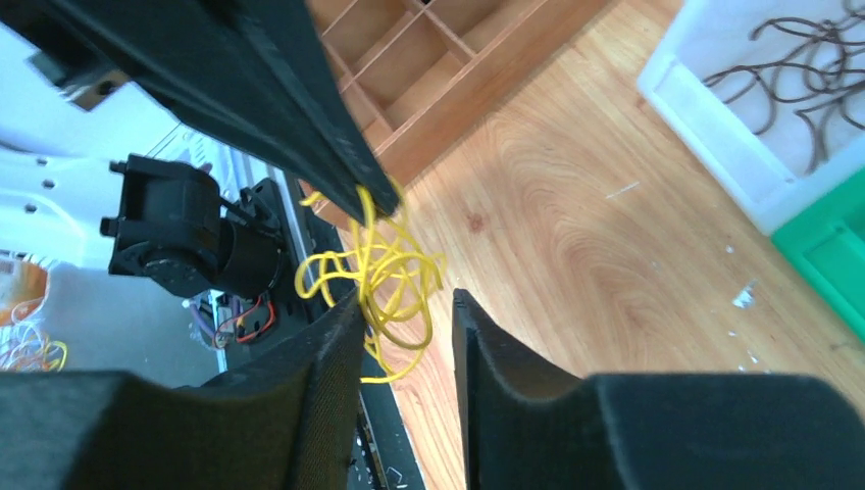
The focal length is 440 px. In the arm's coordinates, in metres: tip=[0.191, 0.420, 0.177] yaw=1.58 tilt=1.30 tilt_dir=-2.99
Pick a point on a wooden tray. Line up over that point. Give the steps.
Wooden tray: pixel (430, 58)
Where the gripper would land: (535, 359)
Error right in the picture ≈ -0.067 m
Error up in the picture ≈ 0.269 m
Picture right, in the arm's axes = (cos(yaw), sin(yaw)) = (cos(1.58), sin(1.58)) = (-0.009, 1.000)
Picture up, in the arm's axes = (-sin(yaw), cos(yaw)) = (-1.000, -0.009)
Move = error right × picture right + error up × picture up = -0.067 × (-0.009, 1.000) + 0.269 × (-1.000, -0.009) = (-0.268, -0.069) m
Goal = tip + move = (0.191, 0.420) + (-0.268, -0.069) = (-0.077, 0.351) m
Length of the move = √((-0.268)² + (-0.069)²) = 0.277 m
Already lined up (within 0.02 m)? 0.277 ≥ 0.02, so no
